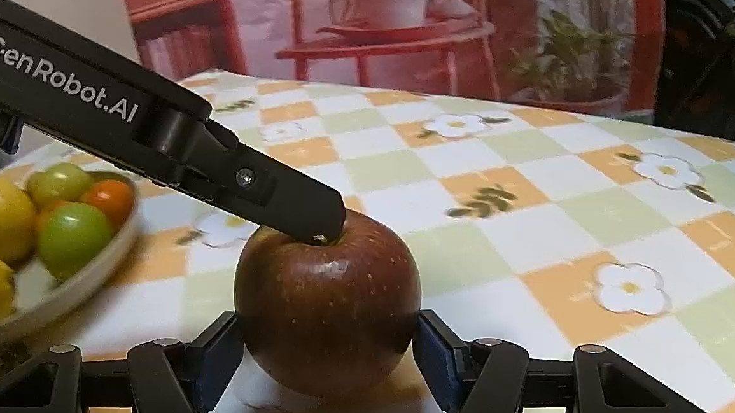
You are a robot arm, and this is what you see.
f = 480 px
Seen from the camera, does the fruit bowl at (44,301) have to move closer or farther to get over to the large red-brown apple?
closer
Which direction must the fruit bowl at (44,301) be moved, horizontally, to be centred in the photograph?
right
Is the width of the large red-brown apple over 10 centimeters? Answer yes or no.
no
in this photo, which way does the fruit bowl at (44,301) have to slide to end up at the large red-brown apple: right or left?
right
